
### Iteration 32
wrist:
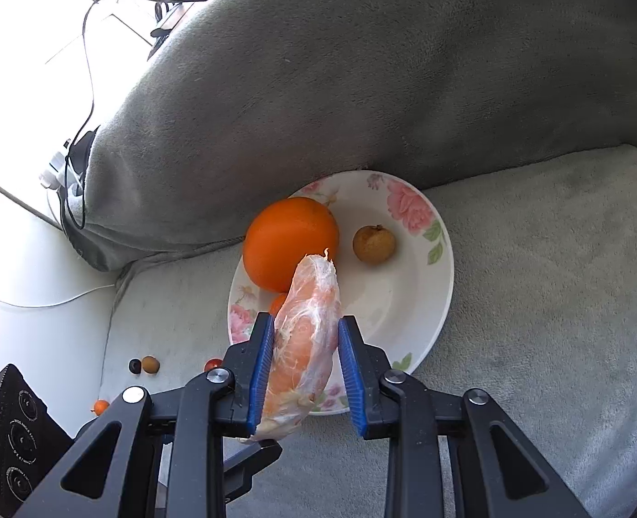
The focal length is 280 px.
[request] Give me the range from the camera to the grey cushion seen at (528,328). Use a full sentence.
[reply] Seen from the camera, the grey cushion seen at (528,328) lies at a depth of 0.127 m.

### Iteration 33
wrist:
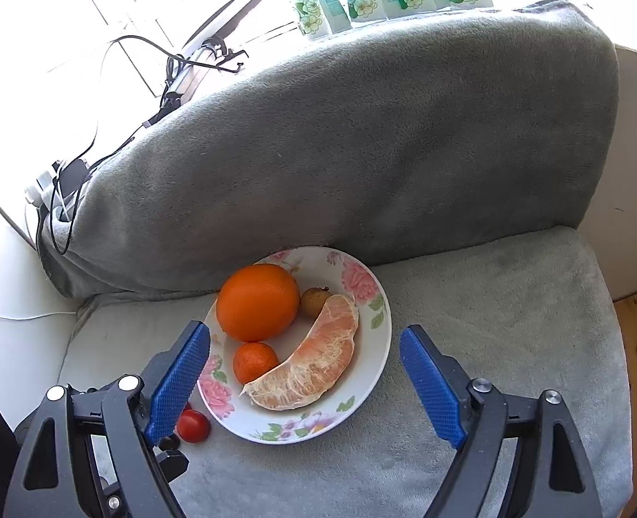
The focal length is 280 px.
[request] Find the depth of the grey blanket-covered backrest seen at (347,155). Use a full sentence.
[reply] The scene depth at the grey blanket-covered backrest seen at (347,155) is 0.176 m.
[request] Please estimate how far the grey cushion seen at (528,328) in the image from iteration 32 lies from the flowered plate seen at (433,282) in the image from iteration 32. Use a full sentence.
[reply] Taking depth into account, the grey cushion seen at (528,328) in the image from iteration 32 and the flowered plate seen at (433,282) in the image from iteration 32 are 0.068 m apart.
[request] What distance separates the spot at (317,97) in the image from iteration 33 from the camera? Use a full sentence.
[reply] The depth of the spot at (317,97) in the image from iteration 33 is 0.145 m.
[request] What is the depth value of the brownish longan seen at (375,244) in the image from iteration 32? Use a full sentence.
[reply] The brownish longan seen at (375,244) in the image from iteration 32 is at a depth of 0.182 m.
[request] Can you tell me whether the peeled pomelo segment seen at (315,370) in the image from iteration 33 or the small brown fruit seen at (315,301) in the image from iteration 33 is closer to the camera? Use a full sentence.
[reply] The peeled pomelo segment seen at (315,370) in the image from iteration 33 and the small brown fruit seen at (315,301) in the image from iteration 33 differ in depth, and the closer of them is the peeled pomelo segment.
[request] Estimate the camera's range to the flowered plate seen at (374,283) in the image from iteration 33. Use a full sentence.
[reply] Relative to the camera, the flowered plate seen at (374,283) in the image from iteration 33 sits at a depth of 0.218 m.
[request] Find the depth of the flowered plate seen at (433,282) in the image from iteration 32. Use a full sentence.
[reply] The scene depth at the flowered plate seen at (433,282) in the image from iteration 32 is 0.151 m.
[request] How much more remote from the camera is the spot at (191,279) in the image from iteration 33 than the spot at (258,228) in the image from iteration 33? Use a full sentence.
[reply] The range offset of the spot at (191,279) in the image from iteration 33 beyond the spot at (258,228) in the image from iteration 33 is 0.066 m.
